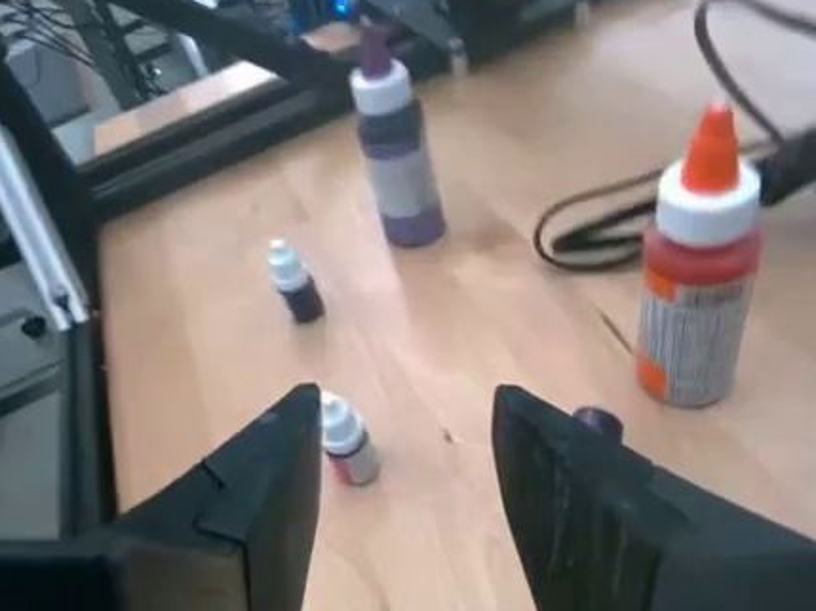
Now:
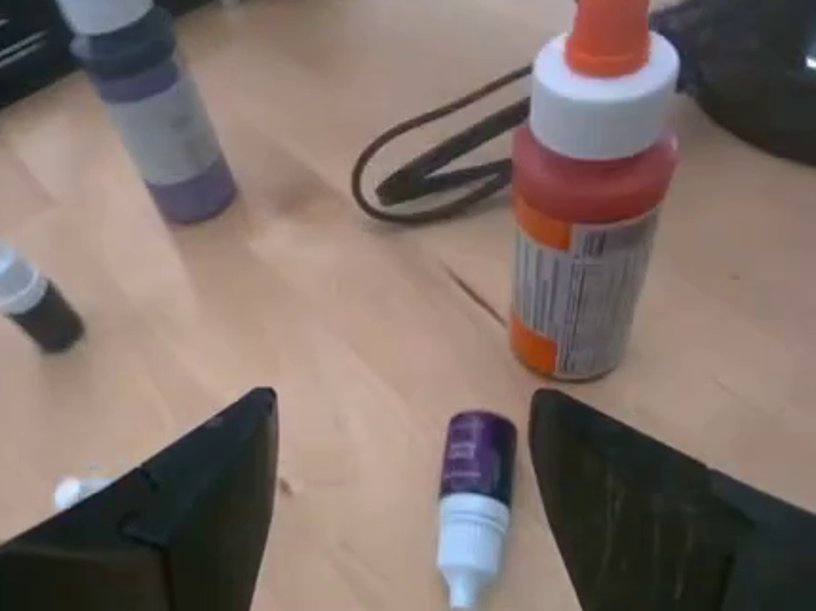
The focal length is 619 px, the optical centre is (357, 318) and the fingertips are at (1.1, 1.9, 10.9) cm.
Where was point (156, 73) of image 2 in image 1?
[406, 143]
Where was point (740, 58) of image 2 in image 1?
out of view
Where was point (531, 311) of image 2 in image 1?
[648, 345]
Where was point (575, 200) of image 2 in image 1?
[680, 269]
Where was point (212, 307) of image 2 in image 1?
[416, 311]
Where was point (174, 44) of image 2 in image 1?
[421, 123]
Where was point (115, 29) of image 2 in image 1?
[386, 113]
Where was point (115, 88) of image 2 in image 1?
[375, 150]
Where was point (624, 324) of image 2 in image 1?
[725, 366]
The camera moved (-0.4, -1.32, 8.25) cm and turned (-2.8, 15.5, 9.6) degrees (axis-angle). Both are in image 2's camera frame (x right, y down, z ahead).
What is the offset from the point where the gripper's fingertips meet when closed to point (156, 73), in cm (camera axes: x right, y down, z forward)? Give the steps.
Match in image 1: (406, 143)
Lens distortion: small
Corrected for the turn = (406, 143) rotated by (2.8, -15.5, -9.6) degrees = (203, 114)
Shift in x = 203 - 156 = 47 px
Pixels from centre = 203 - 357 = -154 px
Depth = (focal length · move right - pixels from centre · move ahead) / shift = (619 · (-0.4) - (-154) · 8.25) / 47 = (-247.6 - (-1270.5)) / 47 = 1022.9 / 47 = 21.8 cm
Right of the camera = (x - centre x) · depth / focal length = (156 - 357) · 21.8 / 619 = -7.1 cm
Down from the camera = (y - centre y) · depth / focal length = (73 - 318) · 21.8 / 619 = -8.6 cm
From the fingertips = (right, down, depth) - fingertips = (-7.1, -8.6, 21.8) - (1.1, 1.9, 10.9) = (-8.2, -10.5, 10.9) cm
Would closing now pinch that exact spot? no
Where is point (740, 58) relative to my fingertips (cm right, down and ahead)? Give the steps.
Match in image 1: out of view, so can't triangulate
Estimated depth ≈ 22.1 cm
Right of the camera ≈ 13.9 cm
Down from the camera ≈ -9.4 cm
From the fingertips = (right, down, depth) - fingertips = (13.9, -9.4, 22.1) - (1.1, 1.9, 10.9) = (12.8, -11.3, 11.2) cm
Would closing now pinch that exact spot? no
